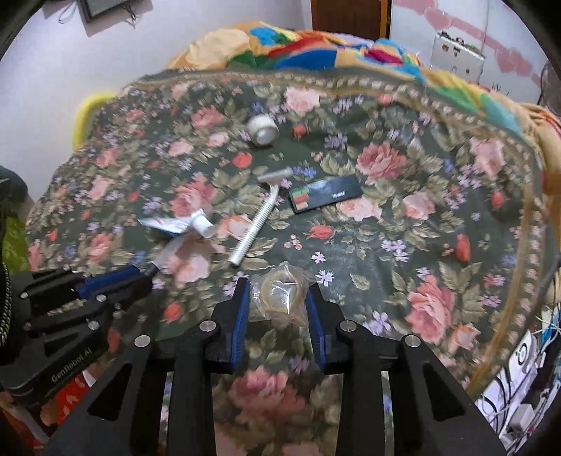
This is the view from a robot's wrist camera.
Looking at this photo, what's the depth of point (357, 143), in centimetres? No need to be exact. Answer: 23
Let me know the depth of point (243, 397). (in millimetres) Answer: 134
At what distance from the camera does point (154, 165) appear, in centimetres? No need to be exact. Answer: 29
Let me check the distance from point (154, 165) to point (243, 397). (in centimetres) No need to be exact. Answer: 33
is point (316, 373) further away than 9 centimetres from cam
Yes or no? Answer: Yes.
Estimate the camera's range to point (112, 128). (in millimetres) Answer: 389
